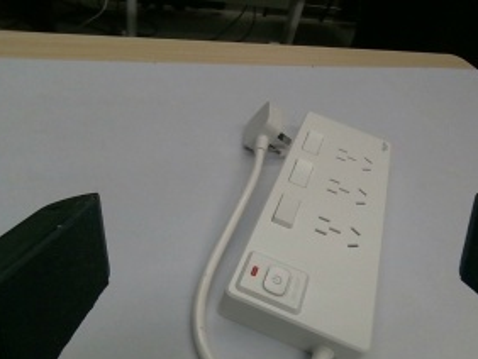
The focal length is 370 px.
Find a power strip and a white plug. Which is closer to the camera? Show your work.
Power strip: at (316, 237), depth ≈ 24.5 cm
White plug: at (266, 131), depth ≈ 30.8 cm
Compare the depths: 24.5 < 30.8
Closer to the camera: power strip
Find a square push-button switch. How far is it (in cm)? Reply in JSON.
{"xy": [273, 280], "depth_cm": 21.2}
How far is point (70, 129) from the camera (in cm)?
29.3
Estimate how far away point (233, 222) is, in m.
0.250
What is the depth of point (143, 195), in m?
0.266
